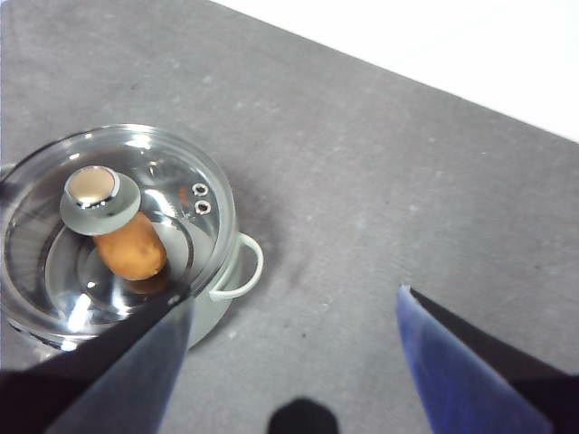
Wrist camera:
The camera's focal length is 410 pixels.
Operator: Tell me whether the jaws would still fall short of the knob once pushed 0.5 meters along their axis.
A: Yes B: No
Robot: B
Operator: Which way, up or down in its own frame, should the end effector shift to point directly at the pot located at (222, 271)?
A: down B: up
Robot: A
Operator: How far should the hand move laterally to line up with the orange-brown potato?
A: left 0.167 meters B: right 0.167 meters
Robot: A
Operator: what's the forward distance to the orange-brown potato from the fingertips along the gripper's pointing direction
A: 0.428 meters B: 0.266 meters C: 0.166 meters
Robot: B
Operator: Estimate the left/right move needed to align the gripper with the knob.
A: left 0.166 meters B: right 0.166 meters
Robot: A
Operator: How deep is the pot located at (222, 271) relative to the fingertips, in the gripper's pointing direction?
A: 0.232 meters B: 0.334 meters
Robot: A
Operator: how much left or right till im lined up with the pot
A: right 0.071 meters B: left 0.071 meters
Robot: B
